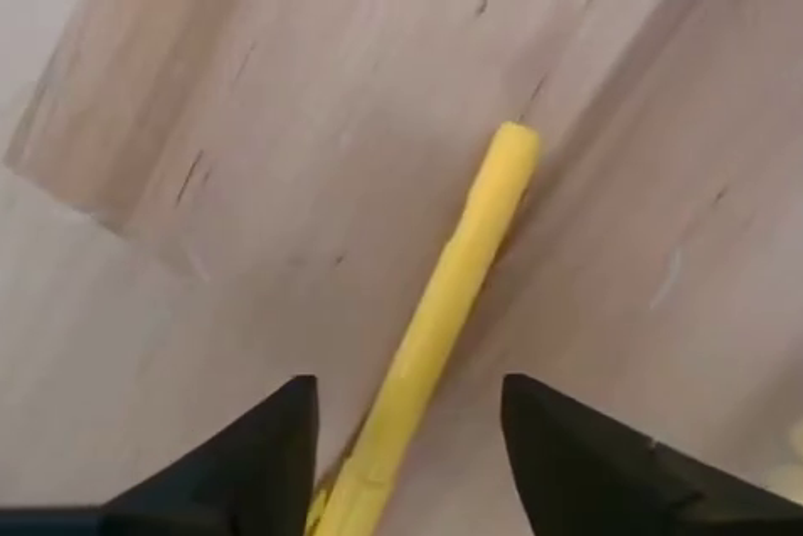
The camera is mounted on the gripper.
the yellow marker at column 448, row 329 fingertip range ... 1.7cm.
